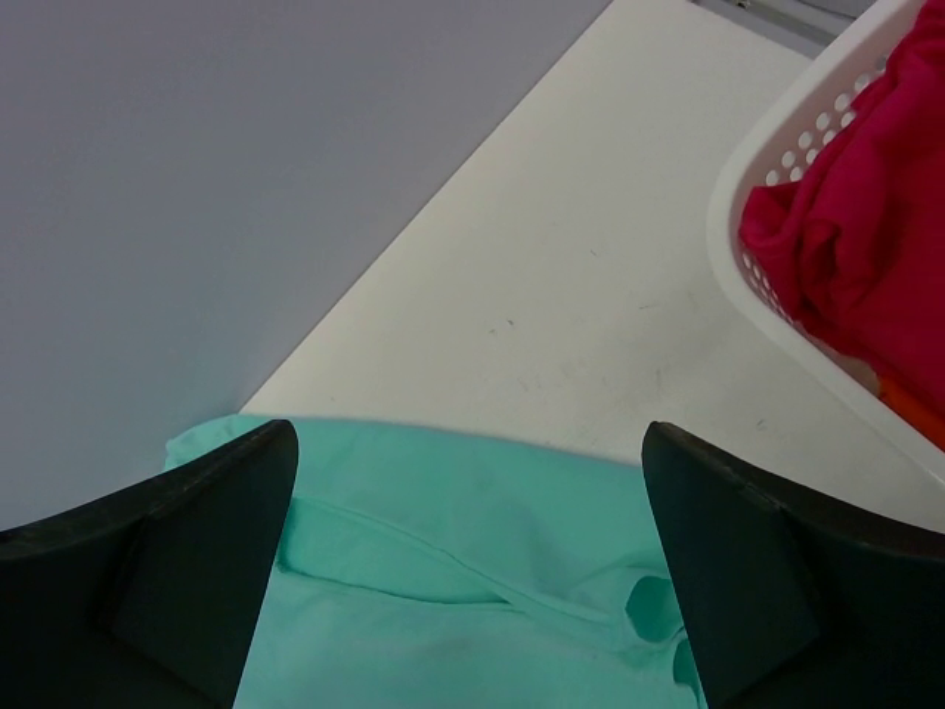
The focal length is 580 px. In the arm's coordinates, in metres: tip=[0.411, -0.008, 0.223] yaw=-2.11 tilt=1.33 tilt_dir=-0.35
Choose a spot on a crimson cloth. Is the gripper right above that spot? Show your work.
Crimson cloth: at (845, 240)
Where the gripper would land: (717, 514)
Offset right in the picture ≈ 0.091 m
Offset up in the picture ≈ 0.097 m
Picture right, in the arm's axes = (cos(yaw), sin(yaw)) = (cos(-2.11), sin(-2.11)) = (-0.513, -0.858)
Picture up, in the arm's axes = (-sin(yaw), cos(yaw)) = (0.858, -0.513)
Move = offset right × picture right + offset up × picture up = 0.091 × (-0.513, -0.858) + 0.097 × (0.858, -0.513) = (0.037, -0.128) m
Target = tip + move = (0.411, -0.008) + (0.037, -0.128) = (0.448, -0.136) m
Length of the move = √(0.037² + (-0.128)²) = 0.133 m
Lined up (within 0.02 m)? 0.133 ≥ 0.02, so no
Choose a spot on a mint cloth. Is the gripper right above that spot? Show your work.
Mint cloth: at (458, 569)
Where the gripper would land: (717, 514)
Offset right in the picture ≈ -0.174 m
Offset up in the picture ≈ -0.023 m
Picture right, in the arm's axes = (cos(yaw), sin(yaw)) = (cos(-2.11), sin(-2.11)) = (-0.513, -0.858)
Picture up, in the arm's axes = (-sin(yaw), cos(yaw)) = (0.858, -0.513)
Move = offset right × picture right + offset up × picture up = -0.174 × (-0.513, -0.858) + (-0.023) × (0.858, -0.513) = (0.070, 0.161) m
Target = tip + move = (0.411, -0.008) + (0.070, 0.161) = (0.481, 0.153) m
Length of the move = √(0.070² + 0.161²) = 0.176 m
Lined up (within 0.02 m)? 0.176 ≥ 0.02, so no
